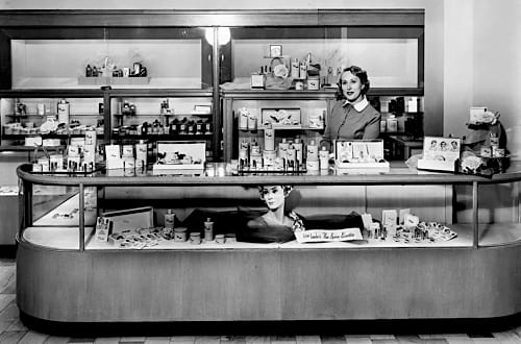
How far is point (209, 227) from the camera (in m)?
3.924
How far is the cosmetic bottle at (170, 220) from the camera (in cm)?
404.7
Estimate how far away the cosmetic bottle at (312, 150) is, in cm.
399.4
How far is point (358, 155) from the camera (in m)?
4.098
